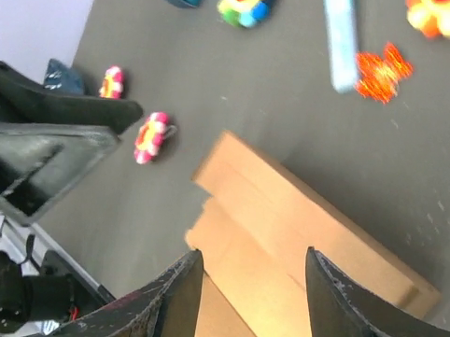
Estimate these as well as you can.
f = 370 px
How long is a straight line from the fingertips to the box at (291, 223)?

Around 0.088 m, I'd say.

